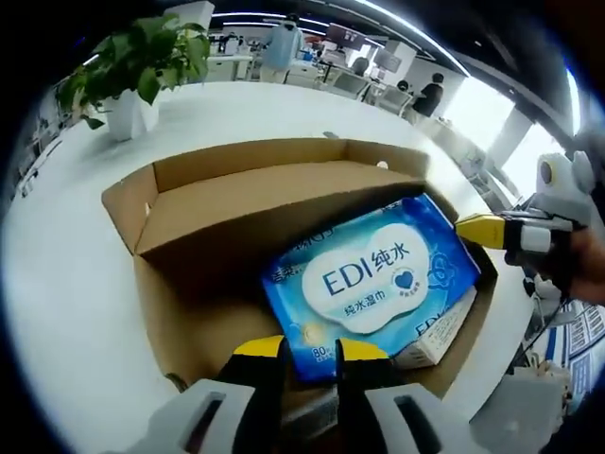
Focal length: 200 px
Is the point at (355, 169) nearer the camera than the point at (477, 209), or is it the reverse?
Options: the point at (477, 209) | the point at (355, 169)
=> the point at (355, 169)
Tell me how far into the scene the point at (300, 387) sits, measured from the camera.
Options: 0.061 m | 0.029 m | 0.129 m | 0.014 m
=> 0.129 m
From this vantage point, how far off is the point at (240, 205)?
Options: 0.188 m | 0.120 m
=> 0.120 m
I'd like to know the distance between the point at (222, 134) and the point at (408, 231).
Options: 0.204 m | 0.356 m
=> 0.356 m
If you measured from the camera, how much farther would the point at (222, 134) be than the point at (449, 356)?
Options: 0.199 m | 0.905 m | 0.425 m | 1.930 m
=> 0.199 m
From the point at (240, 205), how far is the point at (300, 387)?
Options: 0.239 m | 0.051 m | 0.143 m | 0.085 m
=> 0.143 m
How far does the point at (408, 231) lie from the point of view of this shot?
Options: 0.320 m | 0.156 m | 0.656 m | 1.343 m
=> 0.156 m
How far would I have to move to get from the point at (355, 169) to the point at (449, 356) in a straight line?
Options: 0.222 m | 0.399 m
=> 0.222 m
